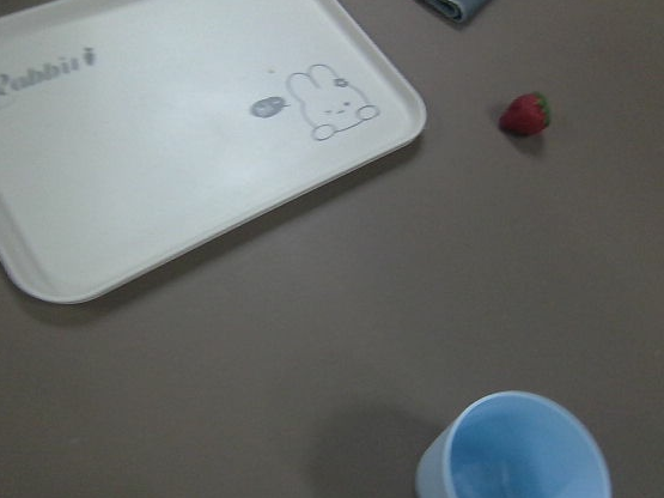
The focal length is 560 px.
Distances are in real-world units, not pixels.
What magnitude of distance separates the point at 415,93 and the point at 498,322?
0.185 m

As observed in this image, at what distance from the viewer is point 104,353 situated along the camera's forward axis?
1.042 feet

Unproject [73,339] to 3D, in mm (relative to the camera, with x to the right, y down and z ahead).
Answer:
(-148, 52, 319)

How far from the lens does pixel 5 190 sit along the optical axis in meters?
0.353

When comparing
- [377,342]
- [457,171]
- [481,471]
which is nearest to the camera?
[481,471]

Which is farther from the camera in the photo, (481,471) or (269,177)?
(269,177)

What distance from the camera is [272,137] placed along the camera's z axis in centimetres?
40.3

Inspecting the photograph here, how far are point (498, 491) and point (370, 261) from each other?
15.8 cm

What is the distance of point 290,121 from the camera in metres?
0.411

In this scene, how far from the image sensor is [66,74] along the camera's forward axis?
399 millimetres

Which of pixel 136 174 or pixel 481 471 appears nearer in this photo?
pixel 481 471

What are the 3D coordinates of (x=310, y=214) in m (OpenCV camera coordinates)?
(-0.015, -0.023, 0.380)

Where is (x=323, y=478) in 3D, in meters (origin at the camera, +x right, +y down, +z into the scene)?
(-0.005, 0.127, 0.305)

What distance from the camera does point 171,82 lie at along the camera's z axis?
16.17 inches

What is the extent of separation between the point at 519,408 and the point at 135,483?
201 millimetres

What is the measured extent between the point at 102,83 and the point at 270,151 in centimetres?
12.9

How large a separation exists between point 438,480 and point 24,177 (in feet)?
1.008

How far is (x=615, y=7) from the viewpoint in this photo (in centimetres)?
53.7

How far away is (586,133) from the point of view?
0.455 m

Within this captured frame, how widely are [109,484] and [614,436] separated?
0.298 metres

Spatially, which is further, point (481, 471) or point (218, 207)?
point (218, 207)

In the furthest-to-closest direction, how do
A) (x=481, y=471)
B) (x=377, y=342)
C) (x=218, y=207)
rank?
(x=218, y=207) > (x=377, y=342) > (x=481, y=471)

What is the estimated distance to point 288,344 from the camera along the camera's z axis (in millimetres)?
337
